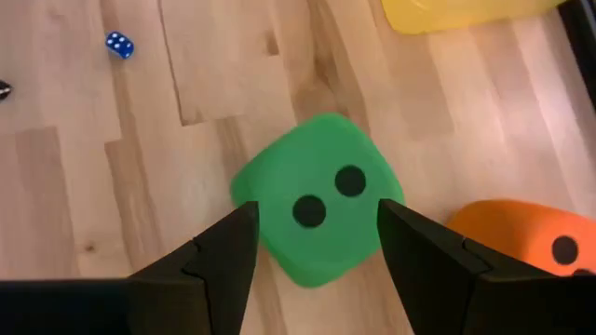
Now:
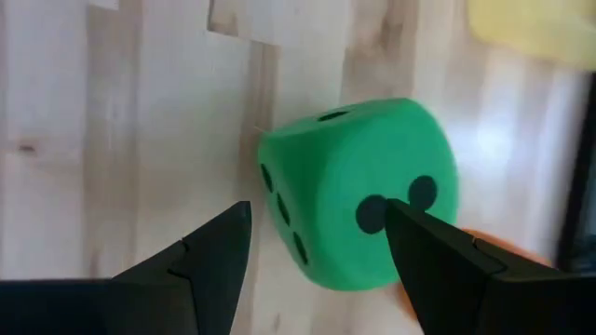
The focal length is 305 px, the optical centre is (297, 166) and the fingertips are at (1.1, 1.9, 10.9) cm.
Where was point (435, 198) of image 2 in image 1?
[365, 181]
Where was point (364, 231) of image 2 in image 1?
[306, 226]
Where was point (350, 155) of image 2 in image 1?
[273, 174]
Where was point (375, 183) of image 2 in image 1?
[303, 186]
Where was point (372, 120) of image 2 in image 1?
[285, 140]
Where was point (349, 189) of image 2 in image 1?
[280, 199]
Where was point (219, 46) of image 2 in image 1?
[193, 132]
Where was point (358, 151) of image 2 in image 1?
[278, 168]
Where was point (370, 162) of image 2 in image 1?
[291, 174]
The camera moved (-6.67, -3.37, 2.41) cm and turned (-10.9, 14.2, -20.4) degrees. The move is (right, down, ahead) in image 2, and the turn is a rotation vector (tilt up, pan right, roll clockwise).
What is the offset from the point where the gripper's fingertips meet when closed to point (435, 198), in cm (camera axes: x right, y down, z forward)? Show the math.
Same point in image 1: (365, 181)
Lens distortion: small
With the camera's turn undone = (365, 181) rotated by (10.9, -14.2, 20.4) degrees = (291, 133)
Shift in x = 291 - 435 = -144 px
Pixels from centre = 291 - 297 = -6 px
Depth = (focal length × move right - pixels from centre × move ahead) / shift = (305 × (-6.67) - (-6) × 2.41) / (-144) = (-2034.35 - (-14.46)) / (-144) = -2019.89 / (-144) = 14.0 cm
Right of the camera = (x - centre x) × depth / focal length = (435 - 297) × 14.0 / 305 = 6.3 cm
Down from the camera = (y - centre y) × depth / focal length = (198 - 166) × 14.0 / 305 = 1.5 cm
From the fingertips = (right, down, depth) - fingertips = (6.3, 1.5, 14.0) - (1.1, 1.9, 10.9) = (5.2, -0.4, 3.1) cm
Between the fingers? no
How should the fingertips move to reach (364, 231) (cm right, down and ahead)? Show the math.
Same point in image 1: (306, 226)
Lens distortion: small
With the camera's turn undone = (306, 226) rotated by (10.9, -14.2, 20.4) degrees = (220, 155)
Shift in x = 220 - 364 = -144 px
Pixels from centre = 220 - 297 = -77 px
Depth = (focal length × move right - pixels from centre × move ahead) / shift = (305 × (-6.67) - (-77) × 2.41) / (-144) = (-2034.35 - (-185.57)) / (-144) = -1848.78 / (-144) = 12.8 cm
Right of the camera = (x - centre x) × depth / focal length = (364 - 297) × 12.8 / 305 = 2.8 cm
Down from the camera = (y - centre y) × depth / focal length = (231 - 166) × 12.8 / 305 = 2.7 cm
From the fingertips = (right, down, depth) - fingertips = (2.8, 2.7, 12.8) - (1.1, 1.9, 10.9) = (1.7, 0.8, 1.9) cm
Between the fingers? maybe
